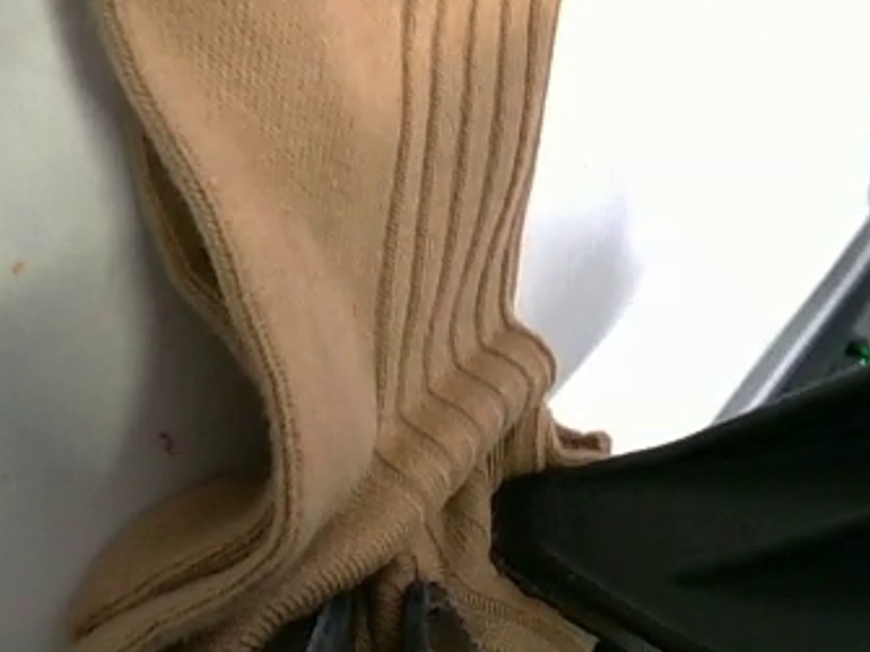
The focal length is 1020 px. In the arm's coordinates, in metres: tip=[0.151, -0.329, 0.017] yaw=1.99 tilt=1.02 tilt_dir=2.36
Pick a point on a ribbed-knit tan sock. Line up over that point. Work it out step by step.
Ribbed-knit tan sock: at (331, 16)
Spot straight below the gripper: (326, 572)
Offset right in the image ≈ -0.004 m
Offset up in the image ≈ 0.079 m
Image right, in the arm's axes = (cos(yaw), sin(yaw)) = (cos(1.99), sin(1.99)) = (-0.407, 0.913)
Image up, in the arm's axes = (-sin(yaw), cos(yaw)) = (-0.913, -0.407)
Move = offset right × image right + offset up × image up = -0.004 × (-0.407, 0.913) + 0.079 × (-0.913, -0.407) = (-0.070, -0.036) m
Target = tip + move = (0.151, -0.329) + (-0.070, -0.036) = (0.081, -0.365) m
Distance to move = √((-0.070)² + (-0.036)²) = 0.079 m
Lined up before the move (within 0.02 m)? 0.079 ≥ 0.02, so no
